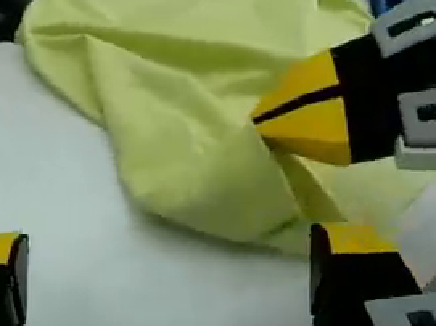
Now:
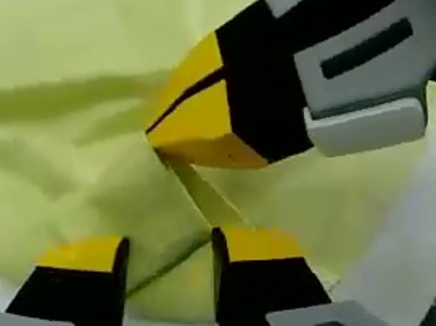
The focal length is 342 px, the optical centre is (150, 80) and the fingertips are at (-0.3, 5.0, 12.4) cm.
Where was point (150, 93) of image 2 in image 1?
[276, 72]
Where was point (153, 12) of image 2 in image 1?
[280, 15]
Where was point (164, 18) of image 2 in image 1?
[290, 22]
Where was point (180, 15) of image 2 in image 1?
[301, 24]
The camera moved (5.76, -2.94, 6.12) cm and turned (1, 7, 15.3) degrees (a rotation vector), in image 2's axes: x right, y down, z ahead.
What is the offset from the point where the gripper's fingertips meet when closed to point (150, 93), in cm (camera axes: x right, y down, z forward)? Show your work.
In image 1: (276, 72)
Lens distortion: too large to triangulate
Depth by eye ~ 17.2 cm
Right of the camera = (x - centre x) * depth / focal length = (150 - 150) * 17.2 / 342 = 0.0 cm
Down from the camera = (y - centre y) * depth / focal length = (93 - 80) * 17.2 / 342 = 0.7 cm
From the fingertips = (right, down, depth) - fingertips = (0.0, 0.7, 17.2) - (-0.3, 5.0, 12.4) = (0.3, -4.3, 4.8) cm
Between the fingers? no
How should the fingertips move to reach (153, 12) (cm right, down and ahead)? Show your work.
In image 1: (280, 15)
Lens distortion: too large to triangulate
Depth by eye ~ 23.0 cm
Right of the camera = (x - centre x) * depth / focal length = (153 - 150) * 23.0 / 342 = 0.2 cm
Down from the camera = (y - centre y) * depth / focal length = (12 - 80) * 23.0 / 342 = -4.6 cm
From the fingertips = (right, down, depth) - fingertips = (0.2, -4.6, 23.0) - (-0.3, 5.0, 12.4) = (0.5, -9.6, 10.6) cm
Between the fingers? no
